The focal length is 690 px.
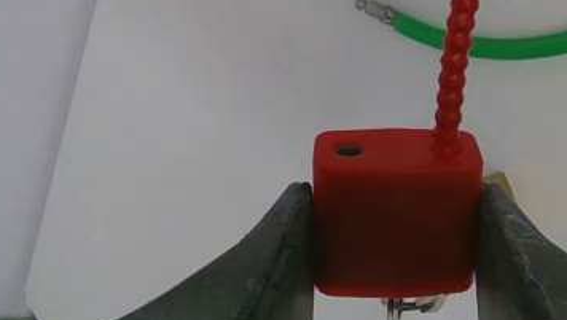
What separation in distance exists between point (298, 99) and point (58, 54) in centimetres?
29.3

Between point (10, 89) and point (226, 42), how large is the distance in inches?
9.50

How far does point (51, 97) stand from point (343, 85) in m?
0.35

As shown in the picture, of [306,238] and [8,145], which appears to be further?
[8,145]

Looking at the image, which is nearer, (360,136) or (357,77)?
(360,136)

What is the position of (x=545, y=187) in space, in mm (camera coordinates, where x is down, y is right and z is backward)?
(15, 144, -360)

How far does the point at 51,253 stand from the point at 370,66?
460 mm

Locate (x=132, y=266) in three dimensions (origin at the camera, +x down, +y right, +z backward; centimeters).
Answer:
(9.5, -13.1, -65.6)

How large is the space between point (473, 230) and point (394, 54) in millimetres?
301

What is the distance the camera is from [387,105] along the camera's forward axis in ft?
1.42

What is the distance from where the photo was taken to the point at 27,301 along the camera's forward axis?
810 mm

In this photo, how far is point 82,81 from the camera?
689mm

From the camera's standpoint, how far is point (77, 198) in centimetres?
71.4

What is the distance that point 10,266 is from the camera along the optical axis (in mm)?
784

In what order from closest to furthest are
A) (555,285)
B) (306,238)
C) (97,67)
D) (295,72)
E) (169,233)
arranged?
(555,285), (306,238), (295,72), (169,233), (97,67)

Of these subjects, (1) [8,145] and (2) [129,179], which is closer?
(2) [129,179]

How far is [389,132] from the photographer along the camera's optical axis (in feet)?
0.46

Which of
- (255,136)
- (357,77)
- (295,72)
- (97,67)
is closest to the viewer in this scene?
(357,77)

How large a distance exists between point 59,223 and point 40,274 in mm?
74

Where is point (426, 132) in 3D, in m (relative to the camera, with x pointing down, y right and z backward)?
(-0.006, 0.030, -0.140)

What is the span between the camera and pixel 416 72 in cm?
41.2

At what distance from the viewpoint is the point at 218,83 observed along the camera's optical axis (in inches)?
21.50

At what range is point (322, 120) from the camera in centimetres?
47.3
